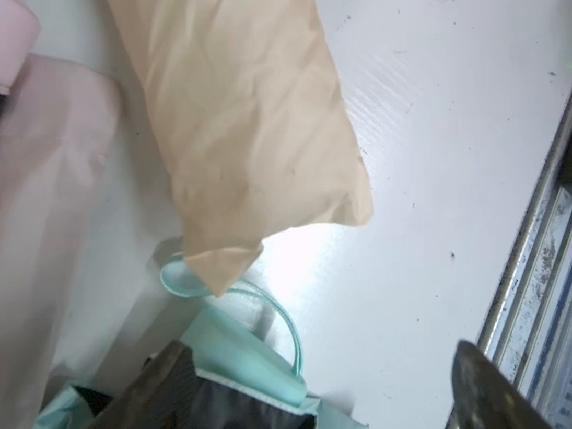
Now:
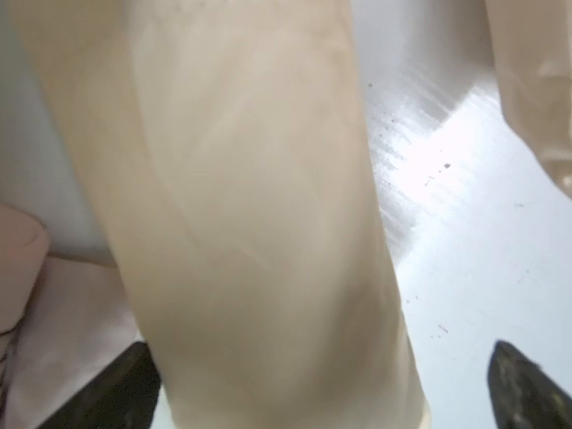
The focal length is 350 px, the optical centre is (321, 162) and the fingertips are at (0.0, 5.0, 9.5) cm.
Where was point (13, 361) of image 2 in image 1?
out of view
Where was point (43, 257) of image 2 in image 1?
[29, 50]
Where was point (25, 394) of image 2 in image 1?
[2, 173]
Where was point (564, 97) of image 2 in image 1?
out of view
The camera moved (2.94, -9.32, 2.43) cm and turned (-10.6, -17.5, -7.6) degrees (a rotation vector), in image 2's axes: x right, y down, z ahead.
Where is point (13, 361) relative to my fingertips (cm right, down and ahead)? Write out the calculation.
Same point in image 1: out of view, so can't triangulate
Estimated depth ≈ 9.4 cm
Right of the camera ≈ -8.3 cm
Down from the camera ≈ 5.0 cm
From the fingertips = (right, down, depth) − fingertips = (-8.3, 5.0, 9.4) − (0.0, 5.0, 9.5) = (-8.3, 0.0, -0.1) cm
Would the fingertips close on that exact spot? no
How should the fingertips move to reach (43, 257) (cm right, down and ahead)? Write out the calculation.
Same point in image 1: (29, 50)
Lens distortion: small
Corrected for the turn = (29, 50) rotated by (10.6, 17.5, 7.6) degrees = (181, -28)
Shift in y = -28 − 257 = -285 px
Pixels from centre = -28 − 162 = -190 px
Depth = (focal length × move down − pixels from centre × move ahead) / shift = (350 × (-9.32) − (-190) × 2.43) / (-285) = (-3262 − (-461.7)) / (-285) = -2800.3 / (-285) = 9.8 cm
Right of the camera ≈ -7.8 cm
Down from the camera ≈ 2.5 cm
From the fingertips = (right, down, depth) − fingertips = (-7.8, 2.5, 9.8) − (0.0, 5.0, 9.5) = (-7.8, -2.5, 0.3) cm
Would the fingertips close on that exact spot? no
